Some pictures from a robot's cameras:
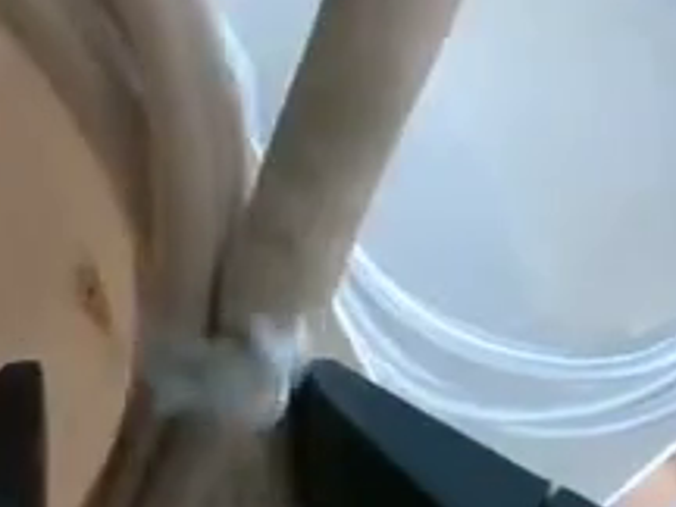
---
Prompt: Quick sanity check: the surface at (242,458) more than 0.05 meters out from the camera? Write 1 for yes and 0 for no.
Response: 1

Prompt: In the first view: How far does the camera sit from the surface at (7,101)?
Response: 0.256 meters

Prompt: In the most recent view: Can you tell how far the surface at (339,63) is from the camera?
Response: 0.090 meters

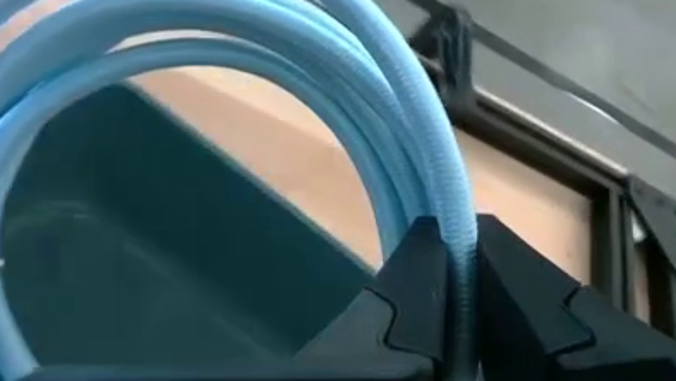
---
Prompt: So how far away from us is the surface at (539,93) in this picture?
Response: 1.808 meters

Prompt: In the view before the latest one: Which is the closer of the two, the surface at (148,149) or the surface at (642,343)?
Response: the surface at (148,149)

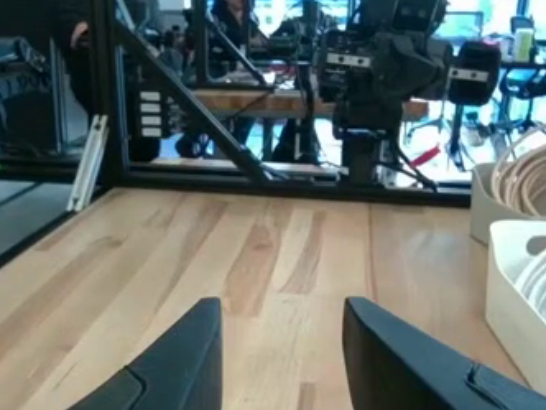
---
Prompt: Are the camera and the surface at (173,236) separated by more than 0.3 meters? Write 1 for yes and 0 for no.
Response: 1

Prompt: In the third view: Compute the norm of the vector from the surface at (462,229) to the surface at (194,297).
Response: 0.359 meters

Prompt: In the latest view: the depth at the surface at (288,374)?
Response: 0.380 meters

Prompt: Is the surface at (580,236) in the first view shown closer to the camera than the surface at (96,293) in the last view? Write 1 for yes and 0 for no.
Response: 1

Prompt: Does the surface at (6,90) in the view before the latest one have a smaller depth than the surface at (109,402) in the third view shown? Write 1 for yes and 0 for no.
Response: 0

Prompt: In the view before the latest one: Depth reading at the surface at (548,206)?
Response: 0.359 meters

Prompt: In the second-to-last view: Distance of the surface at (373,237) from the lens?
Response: 0.300 meters

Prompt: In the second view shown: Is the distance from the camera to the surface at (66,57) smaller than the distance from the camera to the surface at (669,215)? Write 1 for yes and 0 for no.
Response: 1

